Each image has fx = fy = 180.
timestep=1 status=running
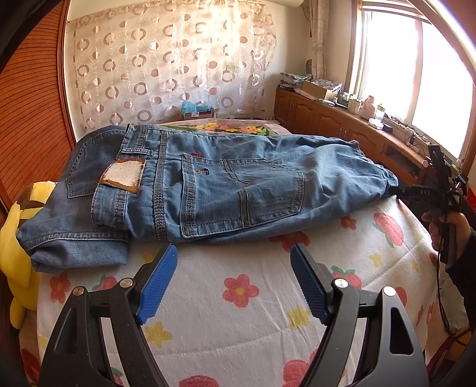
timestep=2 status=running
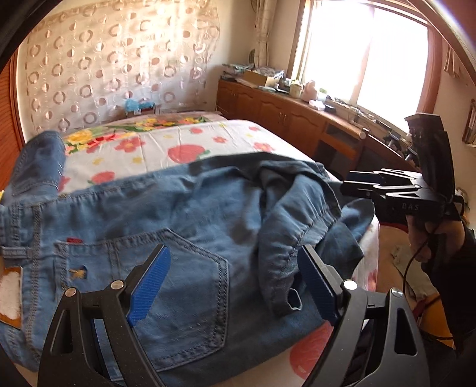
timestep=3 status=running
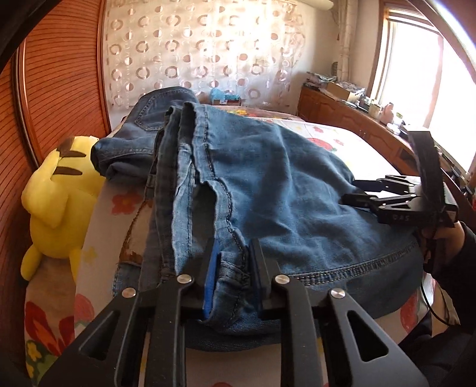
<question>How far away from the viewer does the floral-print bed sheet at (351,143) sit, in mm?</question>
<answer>420</answer>
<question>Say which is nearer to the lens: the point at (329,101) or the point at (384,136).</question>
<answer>point at (384,136)</answer>
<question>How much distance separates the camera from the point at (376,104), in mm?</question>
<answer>1160</answer>
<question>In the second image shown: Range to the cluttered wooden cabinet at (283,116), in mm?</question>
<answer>1388</answer>
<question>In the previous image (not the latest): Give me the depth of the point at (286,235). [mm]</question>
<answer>162</answer>
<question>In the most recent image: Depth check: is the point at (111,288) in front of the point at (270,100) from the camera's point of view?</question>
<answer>Yes</answer>
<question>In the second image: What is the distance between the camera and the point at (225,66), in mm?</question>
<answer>1695</answer>
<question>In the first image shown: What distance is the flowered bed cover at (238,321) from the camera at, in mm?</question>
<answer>134</answer>
